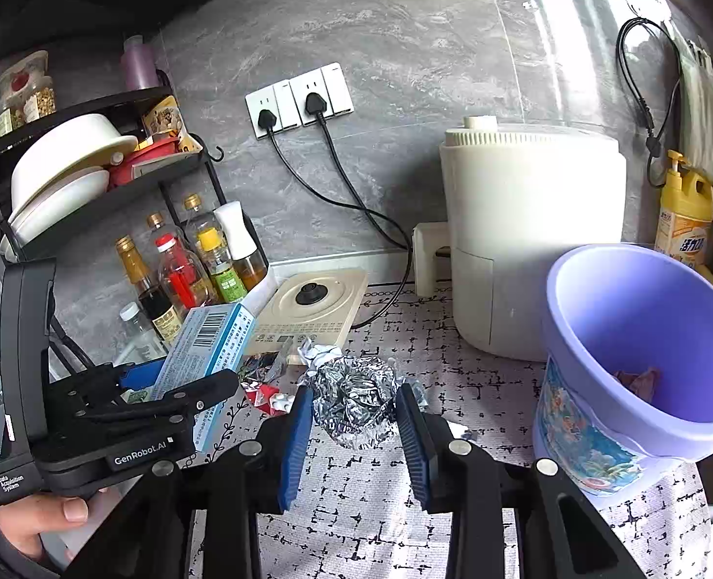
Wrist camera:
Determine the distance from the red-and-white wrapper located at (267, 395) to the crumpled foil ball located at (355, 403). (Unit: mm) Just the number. 250
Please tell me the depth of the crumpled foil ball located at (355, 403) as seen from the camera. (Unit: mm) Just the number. 123
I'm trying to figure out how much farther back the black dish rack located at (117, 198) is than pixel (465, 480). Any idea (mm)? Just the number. 264
